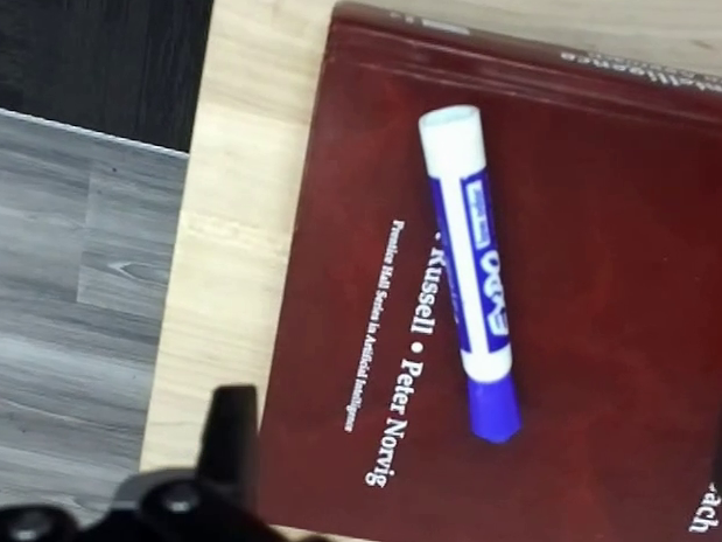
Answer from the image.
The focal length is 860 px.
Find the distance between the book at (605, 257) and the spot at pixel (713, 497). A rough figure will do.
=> They're about 11 centimeters apart.
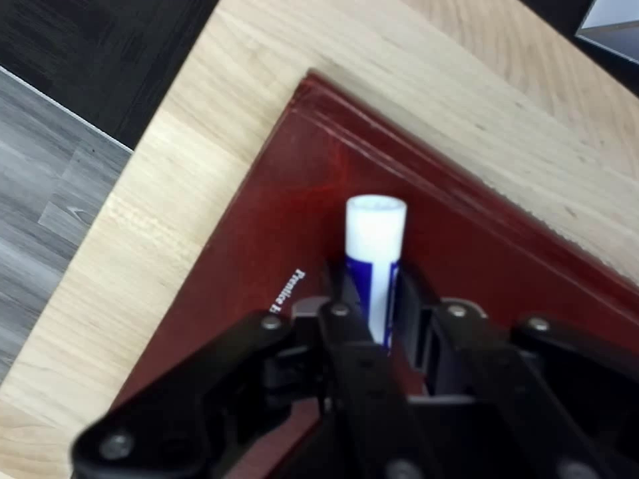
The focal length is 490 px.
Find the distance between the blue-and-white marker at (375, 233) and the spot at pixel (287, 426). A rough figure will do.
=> They're about 9 centimeters apart.
